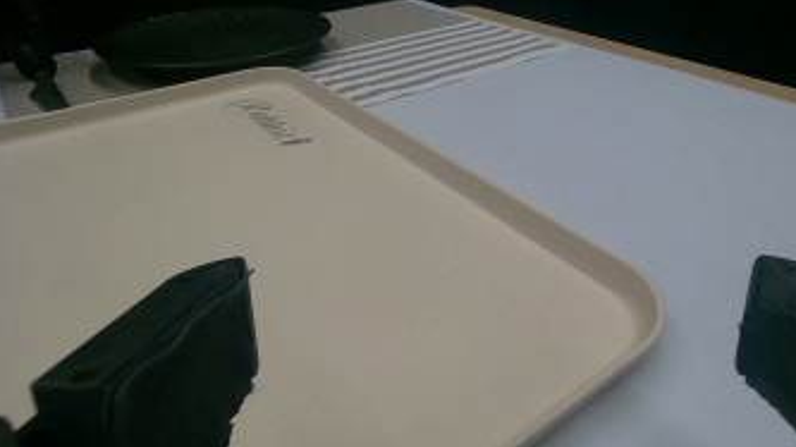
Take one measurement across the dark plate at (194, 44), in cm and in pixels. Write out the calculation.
Real span ≈ 19.9 cm
Opposite edges: (102, 57), (327, 25)
Span in the image = √((327 - 102)² + (57 - 25)²) = 227 px
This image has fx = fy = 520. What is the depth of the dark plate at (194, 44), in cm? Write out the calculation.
Depth = focal length × real span / span in the image = 520 × 19.9 / 227 = 45.6 cm
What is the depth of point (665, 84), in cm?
43.1
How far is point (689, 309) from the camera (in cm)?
21.6
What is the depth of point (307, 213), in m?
0.268
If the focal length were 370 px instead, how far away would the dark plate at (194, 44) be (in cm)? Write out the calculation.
Depth = focal length × real span / span in the image = 370 × 19.9 / 227 = 32.4 cm
